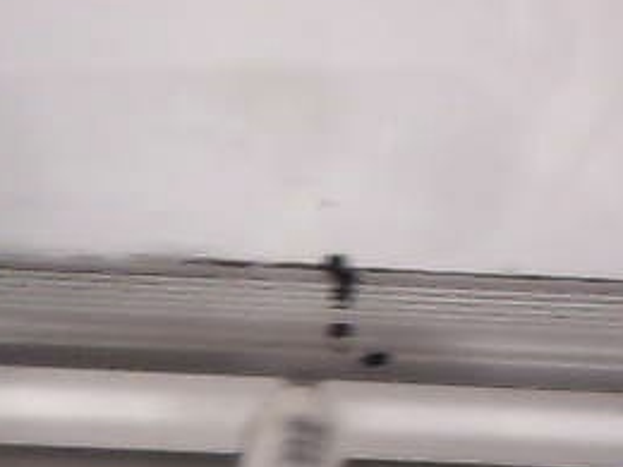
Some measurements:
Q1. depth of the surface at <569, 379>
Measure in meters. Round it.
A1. 0.17m

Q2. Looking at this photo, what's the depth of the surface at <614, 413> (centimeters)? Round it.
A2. 17cm

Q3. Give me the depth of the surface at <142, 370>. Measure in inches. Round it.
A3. 7in

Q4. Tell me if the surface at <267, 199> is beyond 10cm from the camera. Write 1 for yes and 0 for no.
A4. 1

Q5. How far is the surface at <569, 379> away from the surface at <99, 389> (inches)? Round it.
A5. 3in

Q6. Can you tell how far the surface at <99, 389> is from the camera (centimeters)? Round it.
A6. 16cm

